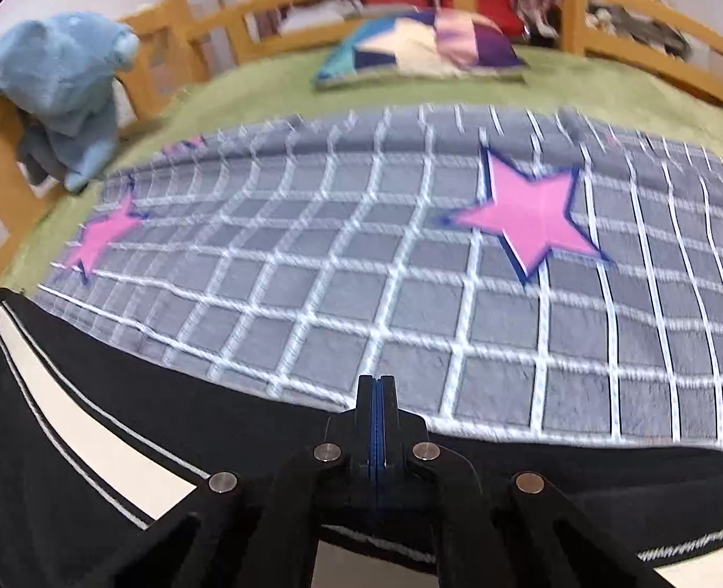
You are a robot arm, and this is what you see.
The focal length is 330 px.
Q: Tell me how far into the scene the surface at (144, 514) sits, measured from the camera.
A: 111 mm
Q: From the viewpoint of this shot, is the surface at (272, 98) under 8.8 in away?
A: no
